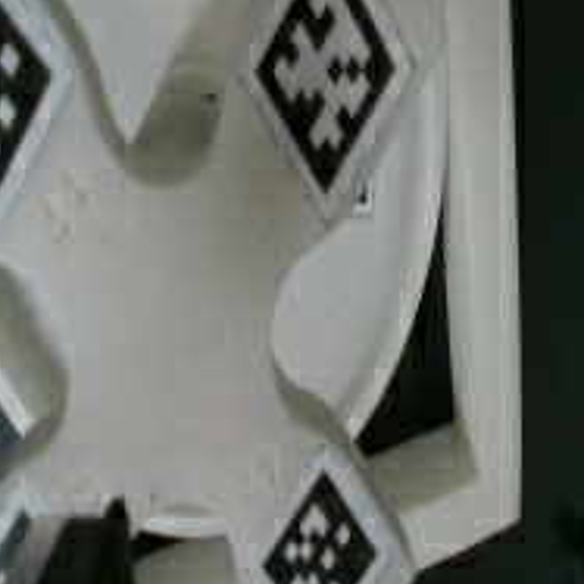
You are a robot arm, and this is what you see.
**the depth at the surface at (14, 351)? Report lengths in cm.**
about 21.3 cm

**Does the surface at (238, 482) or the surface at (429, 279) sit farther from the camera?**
the surface at (429, 279)

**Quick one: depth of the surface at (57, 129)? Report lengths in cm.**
about 9.1 cm

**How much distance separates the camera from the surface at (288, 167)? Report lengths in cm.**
about 9.8 cm

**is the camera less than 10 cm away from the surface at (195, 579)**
no

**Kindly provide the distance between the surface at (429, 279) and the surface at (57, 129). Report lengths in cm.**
about 18.4 cm

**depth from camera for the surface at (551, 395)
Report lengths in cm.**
about 26.0 cm

